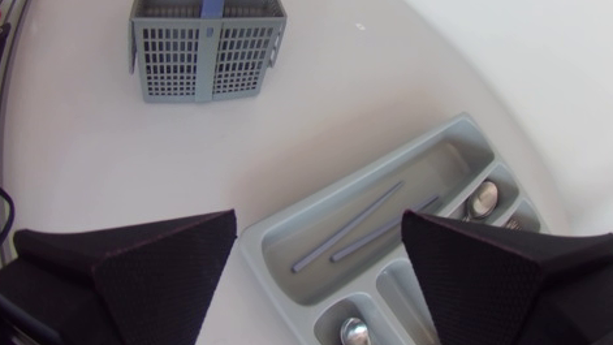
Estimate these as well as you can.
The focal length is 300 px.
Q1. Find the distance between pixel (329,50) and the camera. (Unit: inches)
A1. 17.6

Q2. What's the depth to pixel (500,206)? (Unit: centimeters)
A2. 35.2

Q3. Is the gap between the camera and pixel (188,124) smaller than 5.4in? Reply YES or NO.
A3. NO.

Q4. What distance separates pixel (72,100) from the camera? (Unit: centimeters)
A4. 26.5

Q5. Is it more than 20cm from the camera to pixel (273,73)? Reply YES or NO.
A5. YES.

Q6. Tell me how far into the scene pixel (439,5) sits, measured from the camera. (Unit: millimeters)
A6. 612

